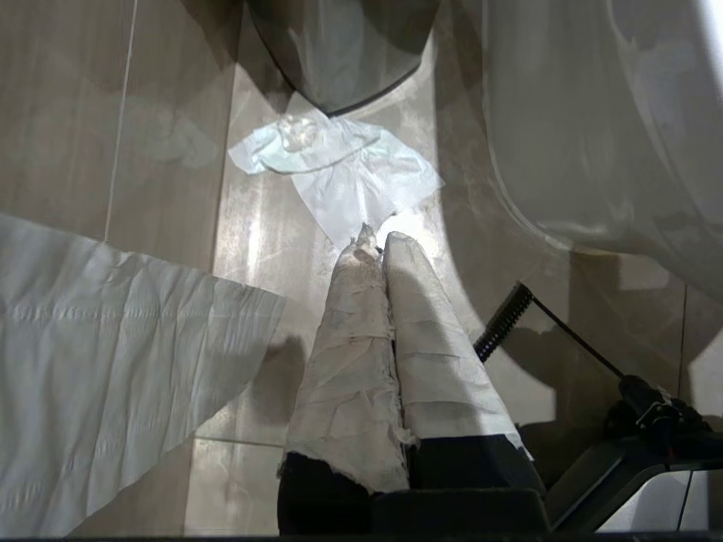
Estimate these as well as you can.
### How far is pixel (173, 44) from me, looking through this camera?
45.5 cm

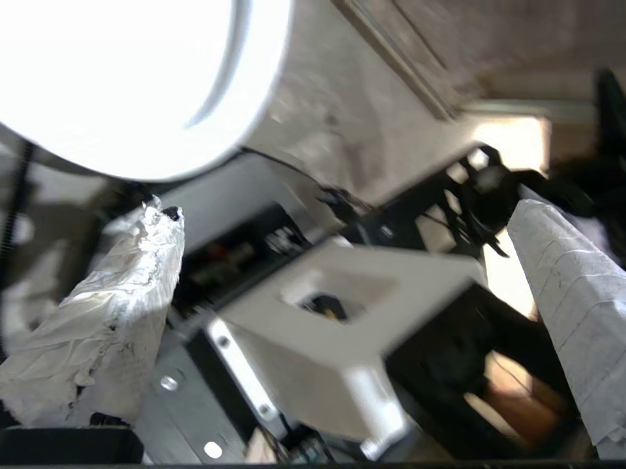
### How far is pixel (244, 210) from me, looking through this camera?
67.6 cm

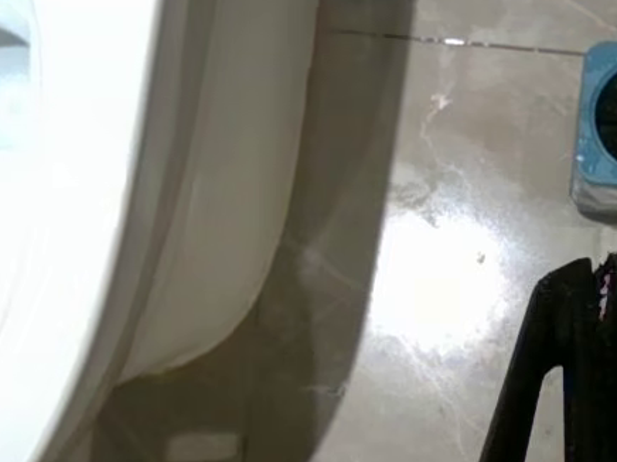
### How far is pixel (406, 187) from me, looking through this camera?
79.1 cm

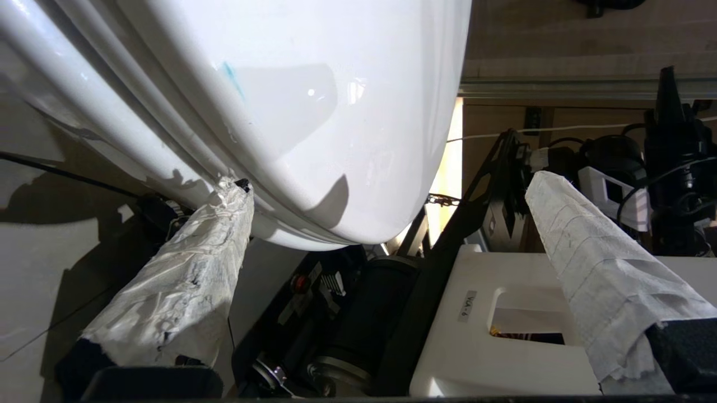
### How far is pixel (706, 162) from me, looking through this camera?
46.7 cm

